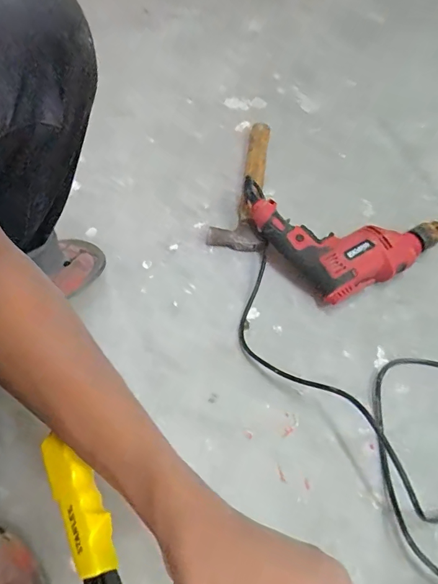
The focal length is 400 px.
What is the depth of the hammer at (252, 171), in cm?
70.3
